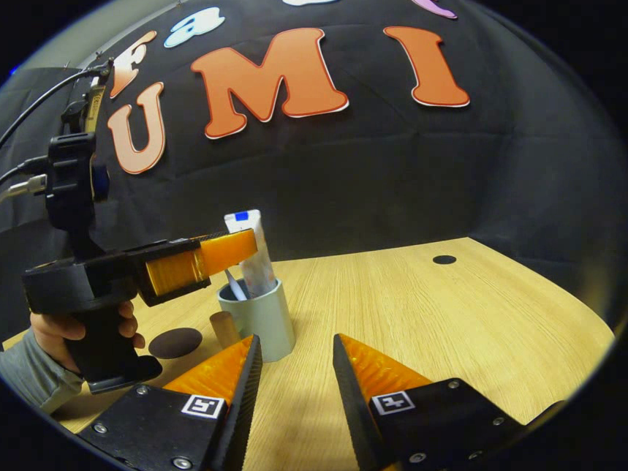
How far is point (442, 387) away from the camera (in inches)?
2.62

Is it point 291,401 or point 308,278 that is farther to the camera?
point 308,278

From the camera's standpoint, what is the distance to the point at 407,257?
1.669 ft

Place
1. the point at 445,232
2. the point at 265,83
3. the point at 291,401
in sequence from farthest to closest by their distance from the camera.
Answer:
the point at 445,232, the point at 265,83, the point at 291,401

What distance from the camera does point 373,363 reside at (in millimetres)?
103

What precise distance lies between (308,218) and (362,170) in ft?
0.600

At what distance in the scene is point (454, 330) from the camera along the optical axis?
0.758 ft

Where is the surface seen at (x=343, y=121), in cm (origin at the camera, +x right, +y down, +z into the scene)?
(7.2, -28.9, 48.1)

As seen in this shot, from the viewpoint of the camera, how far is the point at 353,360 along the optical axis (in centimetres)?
10.7

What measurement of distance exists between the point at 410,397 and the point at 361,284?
0.356 m

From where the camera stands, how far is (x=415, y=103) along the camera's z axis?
44.2 centimetres

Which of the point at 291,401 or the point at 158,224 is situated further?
the point at 158,224

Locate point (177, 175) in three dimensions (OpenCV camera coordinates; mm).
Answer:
(-366, -195, 567)

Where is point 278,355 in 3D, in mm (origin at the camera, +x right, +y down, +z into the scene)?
(-36, 150, 234)

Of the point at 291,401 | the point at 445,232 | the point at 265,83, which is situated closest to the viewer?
the point at 291,401

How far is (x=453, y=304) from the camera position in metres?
0.287

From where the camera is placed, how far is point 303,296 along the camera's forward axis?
405 millimetres

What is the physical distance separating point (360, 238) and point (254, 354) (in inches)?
19.62

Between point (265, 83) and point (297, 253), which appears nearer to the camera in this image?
point (265, 83)

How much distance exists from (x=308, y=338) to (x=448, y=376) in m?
0.177

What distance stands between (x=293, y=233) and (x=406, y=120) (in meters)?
0.418

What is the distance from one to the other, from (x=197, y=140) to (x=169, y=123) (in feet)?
0.383

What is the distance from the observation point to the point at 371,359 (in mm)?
107
